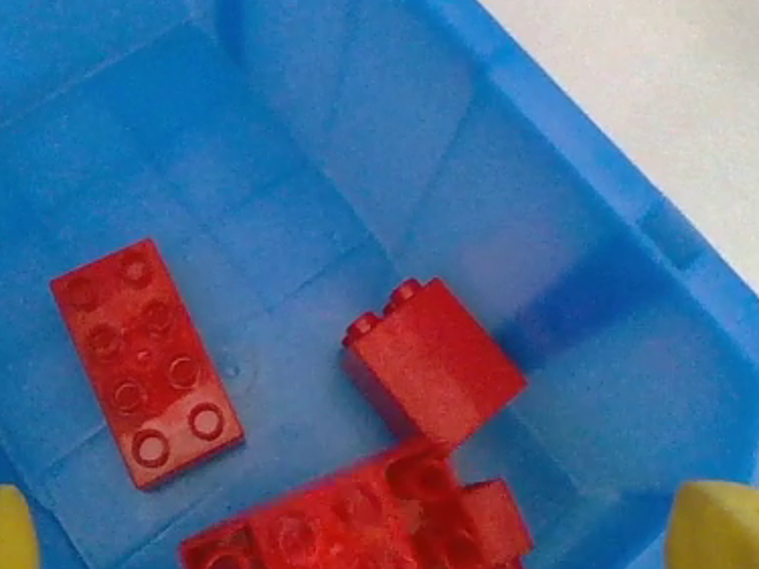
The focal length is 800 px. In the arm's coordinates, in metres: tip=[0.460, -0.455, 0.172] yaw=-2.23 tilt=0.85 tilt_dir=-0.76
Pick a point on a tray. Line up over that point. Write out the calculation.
Tray: pixel (640, 252)
Spot straight below the gripper: (302, 545)
Gap right in the picture ≈ 0.059 m
Gap up in the picture ≈ 0.050 m
Picture right, in the arm's axes = (cos(yaw), sin(yaw)) = (cos(-2.23), sin(-2.23)) = (-0.612, -0.790)
Picture up, in the arm's axes = (-sin(yaw), cos(yaw)) = (0.790, -0.612)
Move = gap right · picture right + gap up · picture up = 0.059 · (-0.612, -0.790) + 0.050 · (0.790, -0.612) = (0.003, -0.077) m
New position = tip + move = (0.460, -0.455) + (0.003, -0.077) = (0.463, -0.532) m
Length of the move = √(0.003² + (-0.077)²) = 0.077 m
Lined up before the move (within 0.02 m)? 0.077 ≥ 0.02, so no
